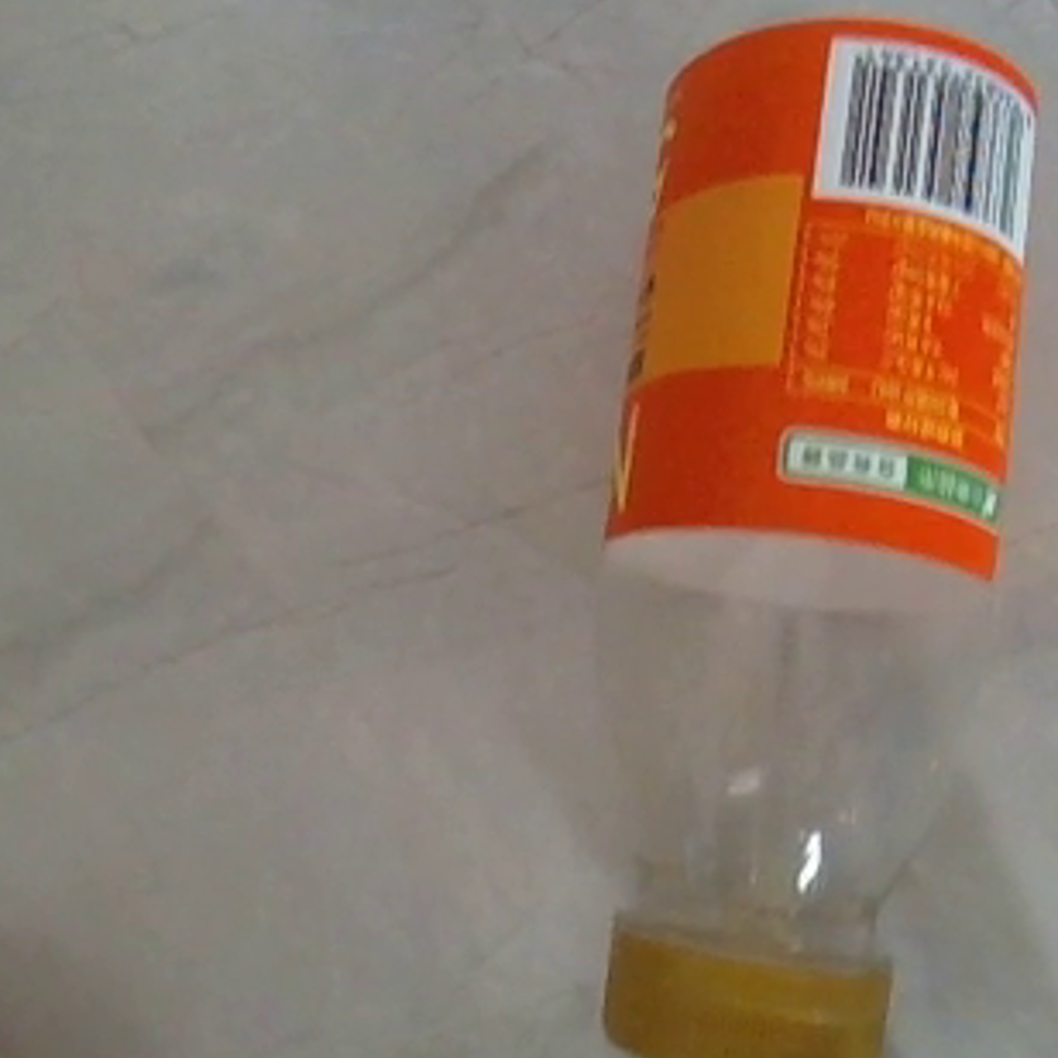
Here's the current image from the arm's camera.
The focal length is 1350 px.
With the camera turning leftward, would whatever is at the centre of the current view leave the shot earlier or later than the barcode?
later
Suppose the barcode moved straight down the image without any sideways drift. Would it end up in the right half of the frame?
yes
